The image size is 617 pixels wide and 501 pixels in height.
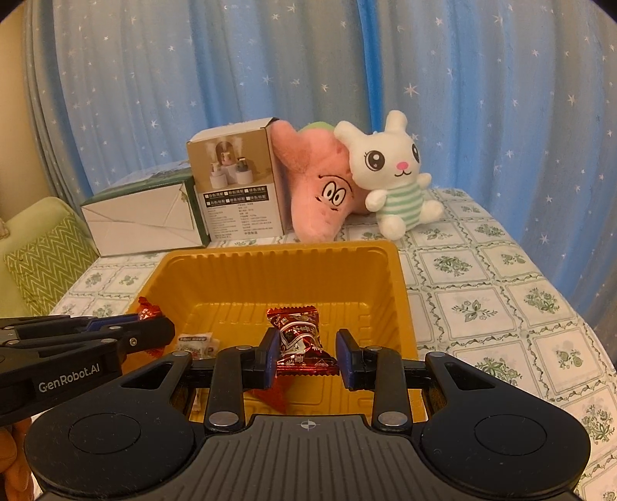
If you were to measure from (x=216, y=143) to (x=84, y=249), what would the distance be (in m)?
0.982

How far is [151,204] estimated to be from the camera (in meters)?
0.438

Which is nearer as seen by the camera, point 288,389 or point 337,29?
point 288,389

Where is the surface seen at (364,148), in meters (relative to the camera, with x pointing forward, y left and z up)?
(0.381, -0.080, 0.168)

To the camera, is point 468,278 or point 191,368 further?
point 468,278

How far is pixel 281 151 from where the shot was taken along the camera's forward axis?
0.415 meters

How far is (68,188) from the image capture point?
100.3 cm

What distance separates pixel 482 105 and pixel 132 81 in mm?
999

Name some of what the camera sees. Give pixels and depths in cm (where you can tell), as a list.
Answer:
- yellow plastic tray (278, 247): 30.9 cm
- bright red wrapped candy (149, 308)
- dark red wrapped candy (299, 332): 13.9 cm
- green cushion (39, 254)
- loose red wrapper (274, 397): 20.9 cm
- white wrapped candy (197, 341): 27.5 cm

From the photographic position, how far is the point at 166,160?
791 millimetres

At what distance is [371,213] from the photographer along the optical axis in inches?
19.90

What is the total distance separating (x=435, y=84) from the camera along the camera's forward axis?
454mm

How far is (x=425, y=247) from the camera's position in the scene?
39.9 cm

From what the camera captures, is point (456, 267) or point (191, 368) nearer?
point (191, 368)

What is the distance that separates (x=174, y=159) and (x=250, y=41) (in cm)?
42.9

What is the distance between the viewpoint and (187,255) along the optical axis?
1.068ft

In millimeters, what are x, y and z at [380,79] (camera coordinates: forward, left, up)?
(481, -148, 379)

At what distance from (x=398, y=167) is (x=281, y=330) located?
0.326m
